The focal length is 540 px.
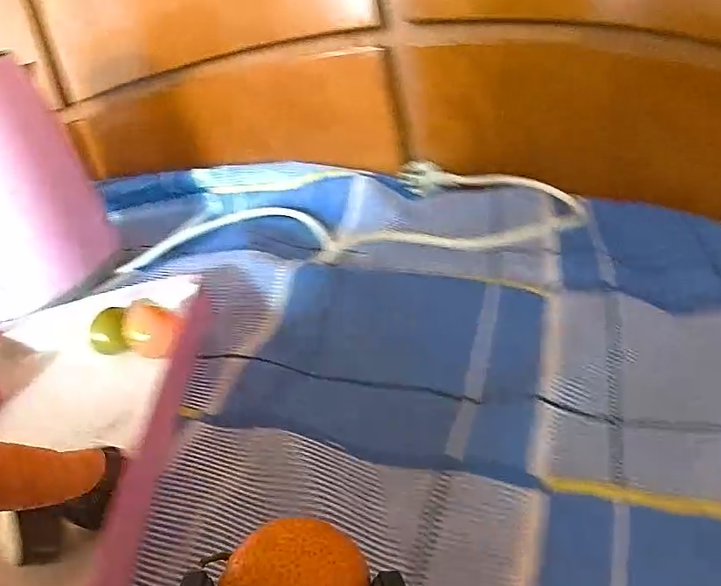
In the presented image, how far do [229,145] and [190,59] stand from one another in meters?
0.105

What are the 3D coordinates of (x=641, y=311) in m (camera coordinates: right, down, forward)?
(0.175, 0.001, 0.306)

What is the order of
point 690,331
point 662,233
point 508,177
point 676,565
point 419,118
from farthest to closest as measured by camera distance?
point 419,118 → point 508,177 → point 662,233 → point 690,331 → point 676,565

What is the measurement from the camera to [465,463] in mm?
230

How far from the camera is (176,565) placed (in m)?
0.189

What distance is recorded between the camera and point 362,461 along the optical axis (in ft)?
0.775

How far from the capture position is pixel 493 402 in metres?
0.262

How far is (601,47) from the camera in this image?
1.302 ft

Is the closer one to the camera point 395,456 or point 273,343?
point 395,456

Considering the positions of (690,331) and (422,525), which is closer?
(422,525)

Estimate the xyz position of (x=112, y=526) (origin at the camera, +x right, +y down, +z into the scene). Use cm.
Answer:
(-9.5, 8.6, 17.5)

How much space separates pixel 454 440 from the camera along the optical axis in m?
0.243

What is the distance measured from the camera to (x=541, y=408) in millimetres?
255

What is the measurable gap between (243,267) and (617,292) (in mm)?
256

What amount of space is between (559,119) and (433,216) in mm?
152

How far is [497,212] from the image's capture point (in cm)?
42.0

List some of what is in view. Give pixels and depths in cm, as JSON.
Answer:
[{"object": "blue checked cloth", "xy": [652, 444], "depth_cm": 22.5}]

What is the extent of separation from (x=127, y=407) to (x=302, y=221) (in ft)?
0.823
